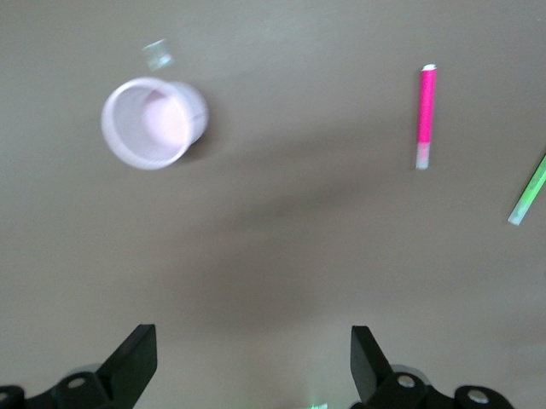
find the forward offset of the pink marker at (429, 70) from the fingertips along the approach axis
259 millimeters
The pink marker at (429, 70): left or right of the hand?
right
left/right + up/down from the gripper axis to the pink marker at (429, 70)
right 199 millimeters; up 210 millimeters
